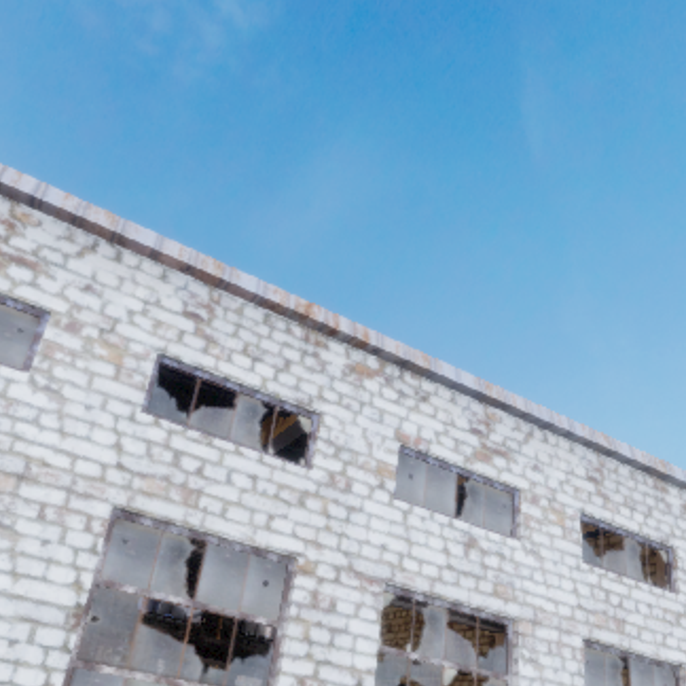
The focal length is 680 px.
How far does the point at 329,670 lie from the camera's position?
9.52m

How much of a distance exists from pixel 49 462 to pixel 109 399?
1.27m

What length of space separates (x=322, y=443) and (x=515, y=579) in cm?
448

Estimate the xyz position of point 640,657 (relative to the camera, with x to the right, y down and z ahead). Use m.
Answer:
(5.99, 6.36, 12.98)

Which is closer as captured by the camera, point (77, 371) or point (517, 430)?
point (77, 371)

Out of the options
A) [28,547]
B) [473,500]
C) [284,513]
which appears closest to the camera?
[28,547]

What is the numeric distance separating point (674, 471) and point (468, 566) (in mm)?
6573

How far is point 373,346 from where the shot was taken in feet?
40.7

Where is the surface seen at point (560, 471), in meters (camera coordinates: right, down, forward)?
(4.47, 2.72, 13.86)

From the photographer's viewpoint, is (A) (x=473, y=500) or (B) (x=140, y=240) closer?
(B) (x=140, y=240)

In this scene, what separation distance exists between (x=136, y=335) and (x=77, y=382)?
1.22 m

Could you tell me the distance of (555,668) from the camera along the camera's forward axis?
11635 millimetres

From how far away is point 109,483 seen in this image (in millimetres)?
9172

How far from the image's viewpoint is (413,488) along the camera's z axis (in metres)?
17.7

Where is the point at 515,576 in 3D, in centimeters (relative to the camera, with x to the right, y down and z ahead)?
(318, 436, 1207)

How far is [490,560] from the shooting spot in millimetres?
11950

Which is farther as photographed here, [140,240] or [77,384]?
[140,240]

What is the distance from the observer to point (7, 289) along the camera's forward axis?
9.72 metres

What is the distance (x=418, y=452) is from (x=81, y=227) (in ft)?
22.2

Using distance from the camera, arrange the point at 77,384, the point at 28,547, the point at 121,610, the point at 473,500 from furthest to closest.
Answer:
the point at 121,610 → the point at 473,500 → the point at 77,384 → the point at 28,547

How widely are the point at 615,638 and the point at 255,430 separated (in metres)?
8.94

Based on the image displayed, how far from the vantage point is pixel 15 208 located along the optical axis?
1035 cm

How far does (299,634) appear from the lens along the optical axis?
376 inches
